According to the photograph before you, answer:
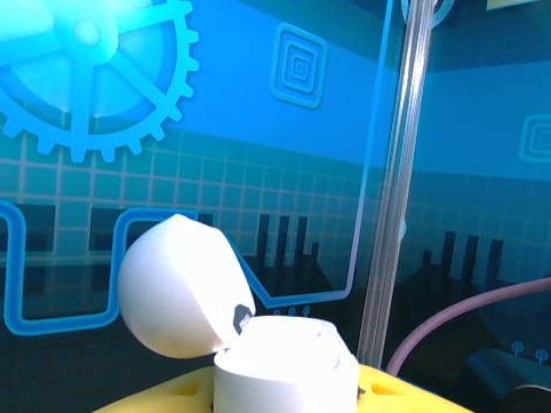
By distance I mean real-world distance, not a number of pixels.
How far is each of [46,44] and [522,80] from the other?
2.323 ft

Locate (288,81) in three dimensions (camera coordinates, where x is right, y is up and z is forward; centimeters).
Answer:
(2.1, 19.6, 71.4)

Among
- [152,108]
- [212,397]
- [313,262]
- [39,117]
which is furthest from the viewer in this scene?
[313,262]

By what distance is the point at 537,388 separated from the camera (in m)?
0.141

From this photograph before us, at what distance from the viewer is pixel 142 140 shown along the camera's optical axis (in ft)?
1.862

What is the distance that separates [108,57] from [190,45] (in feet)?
0.376

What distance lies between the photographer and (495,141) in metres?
0.772

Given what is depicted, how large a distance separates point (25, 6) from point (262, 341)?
1.720 ft

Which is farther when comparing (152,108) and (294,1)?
(294,1)

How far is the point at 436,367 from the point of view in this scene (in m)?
0.825

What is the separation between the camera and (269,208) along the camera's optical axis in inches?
28.20

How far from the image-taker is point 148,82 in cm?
56.5

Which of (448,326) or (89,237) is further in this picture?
(448,326)

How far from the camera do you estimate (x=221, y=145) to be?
64.6 centimetres

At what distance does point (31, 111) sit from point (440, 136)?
2.239 ft

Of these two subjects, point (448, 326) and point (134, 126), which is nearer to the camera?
point (134, 126)

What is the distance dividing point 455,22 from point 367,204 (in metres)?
0.374

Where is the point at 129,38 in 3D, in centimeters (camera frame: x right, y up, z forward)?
(-17.5, 20.2, 54.4)

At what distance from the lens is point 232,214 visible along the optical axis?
0.670 metres

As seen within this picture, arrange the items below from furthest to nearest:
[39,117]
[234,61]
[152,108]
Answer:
[234,61] → [152,108] → [39,117]

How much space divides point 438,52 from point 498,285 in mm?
449

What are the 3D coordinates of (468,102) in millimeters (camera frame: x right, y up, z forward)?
(349, 188, 813)

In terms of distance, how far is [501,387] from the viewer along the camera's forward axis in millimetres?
148
